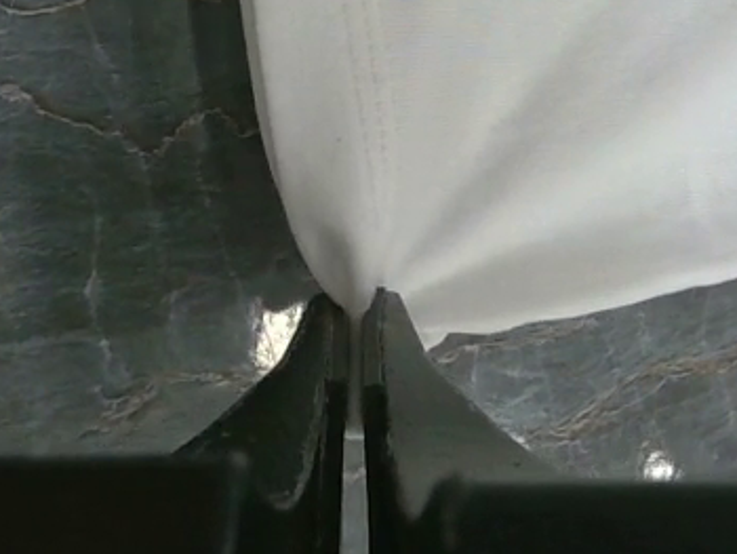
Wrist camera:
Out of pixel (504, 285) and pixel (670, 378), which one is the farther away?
Pixel (670, 378)

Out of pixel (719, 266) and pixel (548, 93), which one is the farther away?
Pixel (719, 266)

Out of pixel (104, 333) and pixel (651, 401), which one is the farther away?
Pixel (651, 401)

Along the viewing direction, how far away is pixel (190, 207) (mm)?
About 147 millimeters

